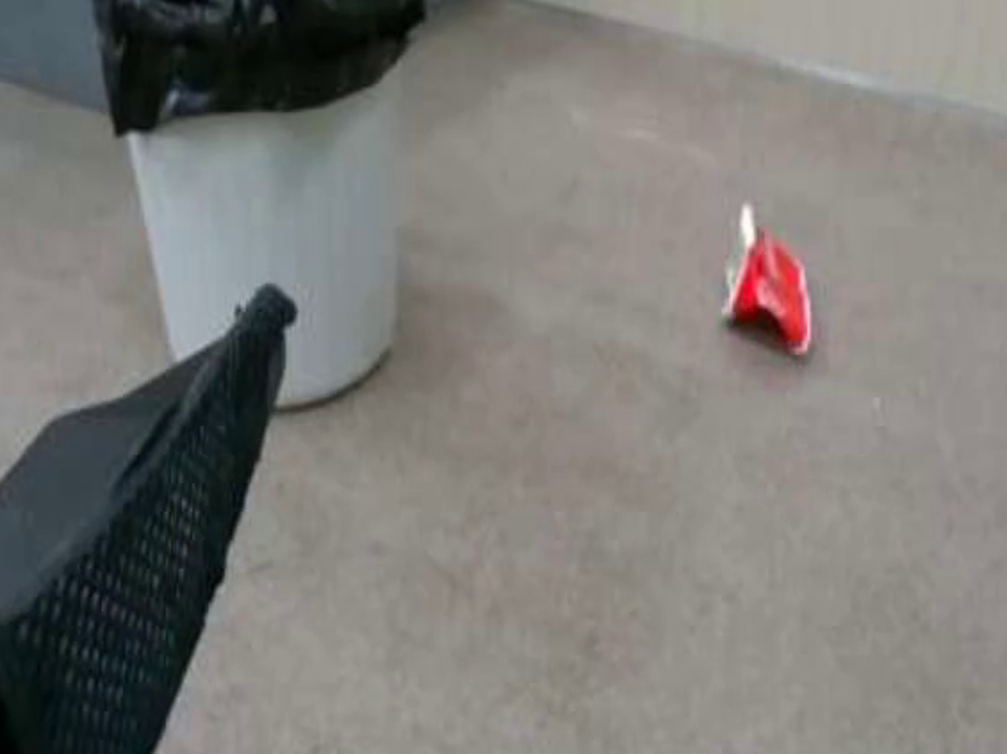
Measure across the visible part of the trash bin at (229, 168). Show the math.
Physical size ≈ 19.3 cm
Endpoints: (138, 186), (396, 138)
Size in pixels = √((396 − 138)² + (186 − 138)²) = 262 px
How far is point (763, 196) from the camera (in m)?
1.107
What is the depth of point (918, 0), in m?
1.416
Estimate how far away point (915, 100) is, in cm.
145.5
